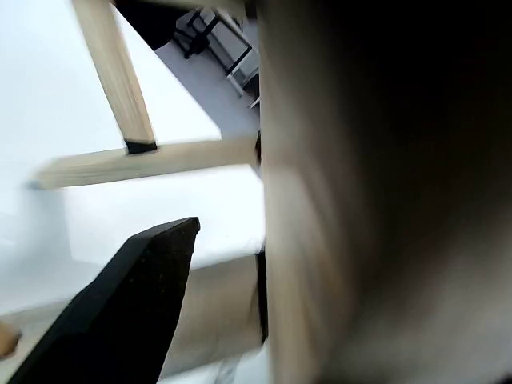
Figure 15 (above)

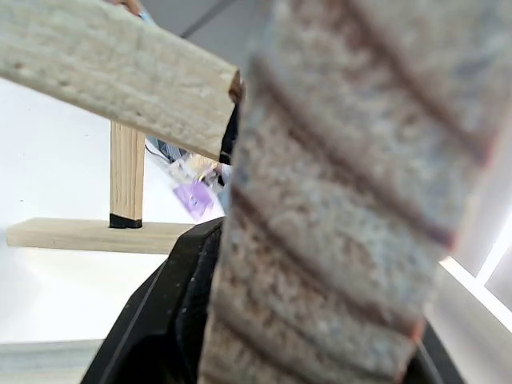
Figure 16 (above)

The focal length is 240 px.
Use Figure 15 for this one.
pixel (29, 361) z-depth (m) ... 0.04
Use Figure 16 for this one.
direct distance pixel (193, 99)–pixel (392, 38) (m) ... 0.04
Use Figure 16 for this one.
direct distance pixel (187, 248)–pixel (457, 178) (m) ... 0.06
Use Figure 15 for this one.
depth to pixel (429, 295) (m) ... 0.07
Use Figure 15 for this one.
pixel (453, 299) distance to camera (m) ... 0.07
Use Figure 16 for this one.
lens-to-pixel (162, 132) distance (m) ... 0.06
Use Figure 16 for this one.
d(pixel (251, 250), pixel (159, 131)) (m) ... 0.04
